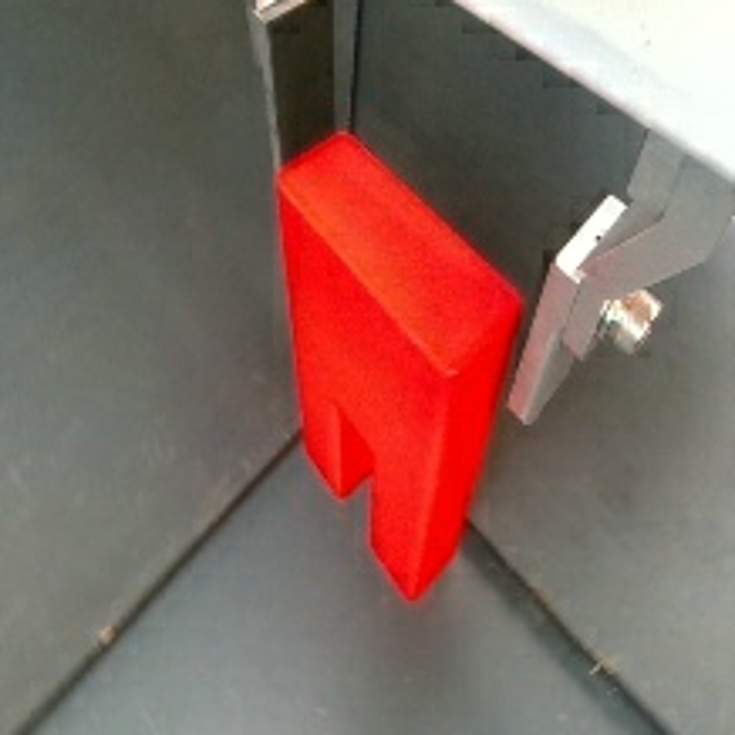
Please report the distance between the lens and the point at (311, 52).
Roughly 14.5 cm.

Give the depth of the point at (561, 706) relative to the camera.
Roughly 16.9 cm.

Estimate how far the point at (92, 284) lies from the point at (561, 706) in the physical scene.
Roughly 18.0 cm.

